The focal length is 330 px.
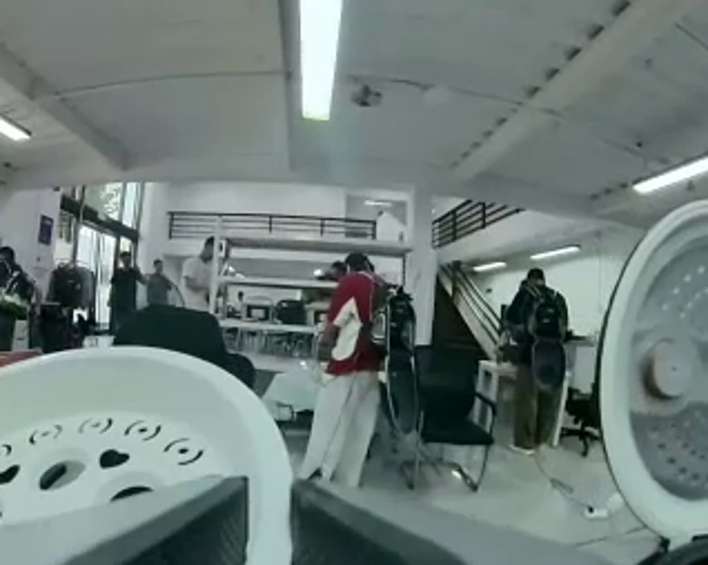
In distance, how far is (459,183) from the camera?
3.841 metres

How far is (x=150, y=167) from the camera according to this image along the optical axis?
3.205 m

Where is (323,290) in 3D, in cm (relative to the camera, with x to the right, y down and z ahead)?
(-29.1, 7.4, 328.8)

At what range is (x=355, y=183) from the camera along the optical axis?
3.659 metres

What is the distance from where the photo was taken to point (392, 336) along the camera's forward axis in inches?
79.90

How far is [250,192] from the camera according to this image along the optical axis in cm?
498.6

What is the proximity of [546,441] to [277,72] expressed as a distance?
3991mm

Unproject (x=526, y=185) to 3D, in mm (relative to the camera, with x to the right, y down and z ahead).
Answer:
(2089, -1167, 3976)

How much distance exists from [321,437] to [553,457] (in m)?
2.335

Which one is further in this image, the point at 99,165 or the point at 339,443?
the point at 99,165

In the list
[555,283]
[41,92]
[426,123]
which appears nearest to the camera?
[41,92]

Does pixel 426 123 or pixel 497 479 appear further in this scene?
pixel 426 123

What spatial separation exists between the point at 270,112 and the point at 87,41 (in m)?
1.499

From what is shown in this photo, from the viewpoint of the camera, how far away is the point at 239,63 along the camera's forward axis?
2028mm

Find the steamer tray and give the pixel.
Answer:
[61, 466]

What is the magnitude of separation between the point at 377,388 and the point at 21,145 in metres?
4.303

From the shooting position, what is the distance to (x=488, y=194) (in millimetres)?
3910

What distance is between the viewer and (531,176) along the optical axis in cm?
372.1
